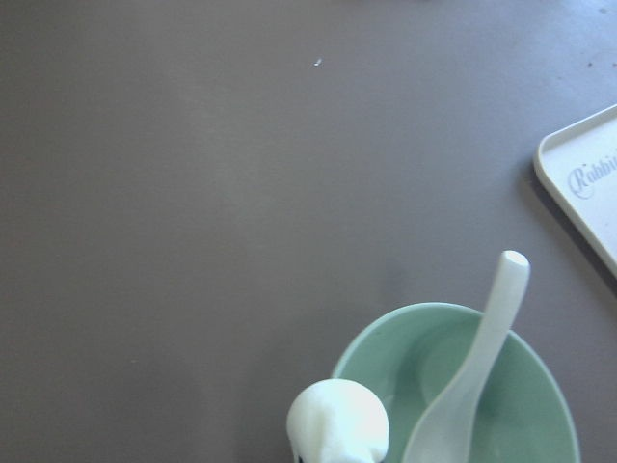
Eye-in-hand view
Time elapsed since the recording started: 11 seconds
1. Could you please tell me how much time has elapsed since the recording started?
11 seconds have elapsed since the recording started.
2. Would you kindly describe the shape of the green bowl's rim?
The green bowl's rim looks round.
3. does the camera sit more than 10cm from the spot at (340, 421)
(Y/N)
Y
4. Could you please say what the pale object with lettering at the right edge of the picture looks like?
A white tray or board
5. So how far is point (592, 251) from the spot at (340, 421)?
28.7cm
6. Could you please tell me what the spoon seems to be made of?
The spoon seems to be made of white plastic or ceramic.
